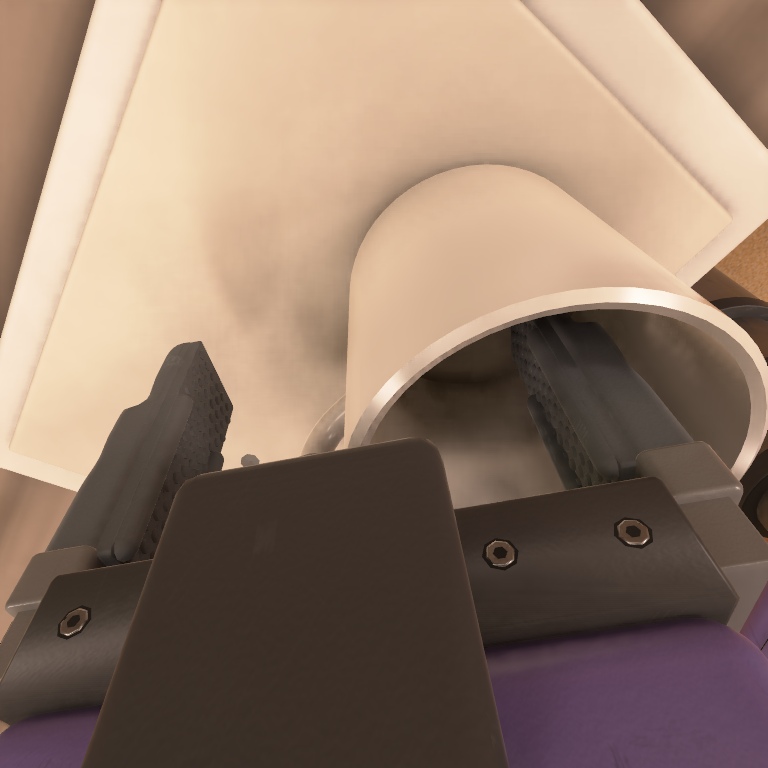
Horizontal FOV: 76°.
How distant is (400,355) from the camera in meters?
0.090

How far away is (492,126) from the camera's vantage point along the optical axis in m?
0.146

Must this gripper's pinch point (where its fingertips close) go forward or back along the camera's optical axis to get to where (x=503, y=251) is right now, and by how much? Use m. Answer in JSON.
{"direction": "back", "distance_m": 0.061}

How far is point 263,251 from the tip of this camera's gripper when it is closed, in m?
0.047

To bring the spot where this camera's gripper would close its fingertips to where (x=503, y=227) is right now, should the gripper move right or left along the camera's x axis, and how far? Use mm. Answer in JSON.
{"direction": "right", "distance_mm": 33}

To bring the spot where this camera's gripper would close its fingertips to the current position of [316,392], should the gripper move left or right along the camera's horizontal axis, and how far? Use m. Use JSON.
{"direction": "left", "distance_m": 0.021}

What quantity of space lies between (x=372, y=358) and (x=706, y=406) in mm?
80

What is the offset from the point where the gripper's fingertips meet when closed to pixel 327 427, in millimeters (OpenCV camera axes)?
(-13, 27, 18)

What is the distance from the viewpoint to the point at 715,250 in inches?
7.07

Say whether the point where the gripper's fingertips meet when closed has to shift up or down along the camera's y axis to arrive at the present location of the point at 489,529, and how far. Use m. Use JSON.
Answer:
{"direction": "down", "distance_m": 0.032}

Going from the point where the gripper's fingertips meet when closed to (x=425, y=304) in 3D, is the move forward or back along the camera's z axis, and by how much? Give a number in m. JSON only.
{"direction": "back", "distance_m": 0.062}

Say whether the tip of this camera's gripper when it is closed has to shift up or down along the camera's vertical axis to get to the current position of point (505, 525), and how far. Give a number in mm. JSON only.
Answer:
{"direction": "down", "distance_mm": 32}

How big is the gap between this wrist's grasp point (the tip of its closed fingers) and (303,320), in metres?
0.036

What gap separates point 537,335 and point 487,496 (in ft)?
0.186

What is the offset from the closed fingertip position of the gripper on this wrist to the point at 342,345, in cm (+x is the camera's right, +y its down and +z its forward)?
(-0.9, -0.3, 3.2)

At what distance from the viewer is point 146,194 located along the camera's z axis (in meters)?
0.152

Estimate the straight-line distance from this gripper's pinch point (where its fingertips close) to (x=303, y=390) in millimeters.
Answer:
53

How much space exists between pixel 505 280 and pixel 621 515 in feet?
0.140

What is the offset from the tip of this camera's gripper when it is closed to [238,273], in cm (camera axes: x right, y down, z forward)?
(-4.3, -2.6, 1.2)

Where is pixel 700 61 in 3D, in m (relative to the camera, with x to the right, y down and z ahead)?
(0.102, -0.104, 0.159)
